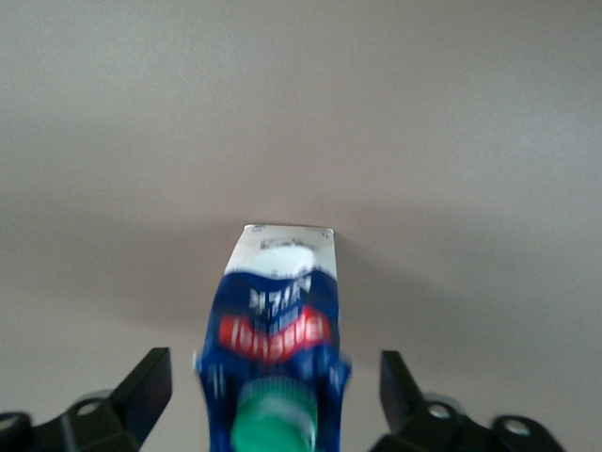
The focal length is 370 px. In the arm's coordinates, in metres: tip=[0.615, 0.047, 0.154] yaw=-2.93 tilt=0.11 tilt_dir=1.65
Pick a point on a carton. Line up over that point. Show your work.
Carton: at (281, 311)
Spot straight below the gripper: (279, 360)
Error right in the image ≈ 0.000 m
Error up in the image ≈ 0.020 m
Image right, in the arm's axes = (cos(yaw), sin(yaw)) = (cos(-2.93), sin(-2.93)) = (-0.978, -0.210)
Image up, in the arm's axes = (-sin(yaw), cos(yaw)) = (0.210, -0.978)
Move = error right × image right + error up × image up = 0.000 × (-0.978, -0.210) + 0.020 × (0.210, -0.978) = (0.004, -0.020) m
Goal = tip + move = (0.615, 0.047) + (0.004, -0.020) = (0.619, 0.027) m
Length of the move = √(0.004² + (-0.020)²) = 0.02040 m
Lined up to begin with (within 0.02 m)? 0.02040 ≥ 0.02, so no
